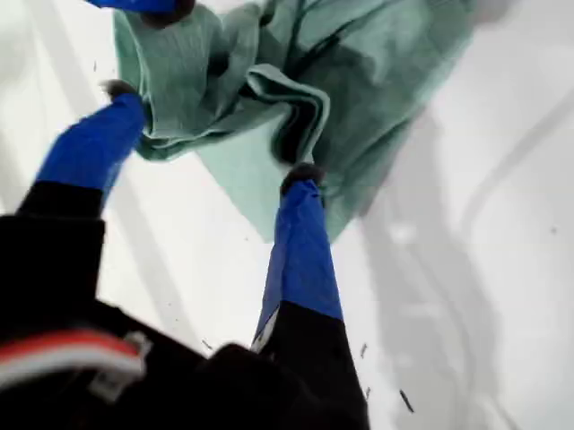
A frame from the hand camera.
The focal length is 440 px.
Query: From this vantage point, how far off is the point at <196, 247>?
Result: Approx. 39.5cm.
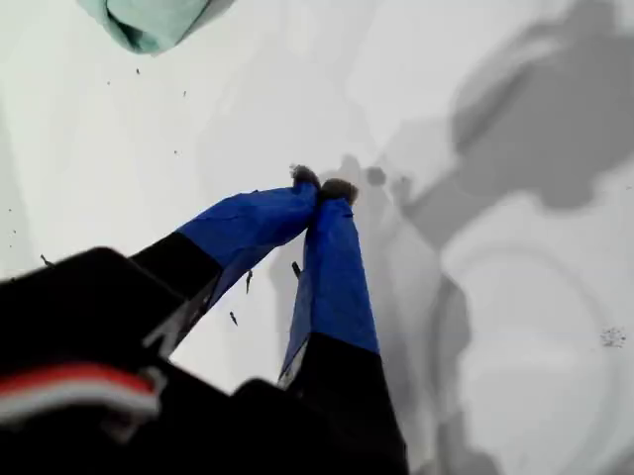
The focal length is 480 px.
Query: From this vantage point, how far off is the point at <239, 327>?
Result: Approx. 23.0cm.
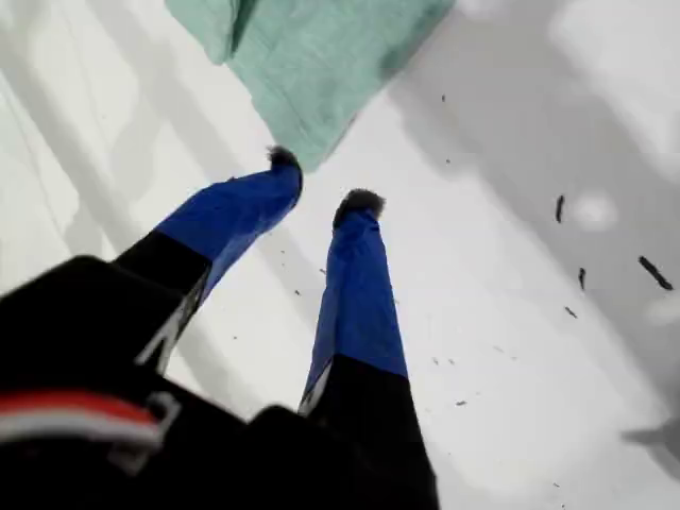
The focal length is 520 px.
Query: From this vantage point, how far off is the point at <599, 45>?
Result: Approx. 18.5cm.
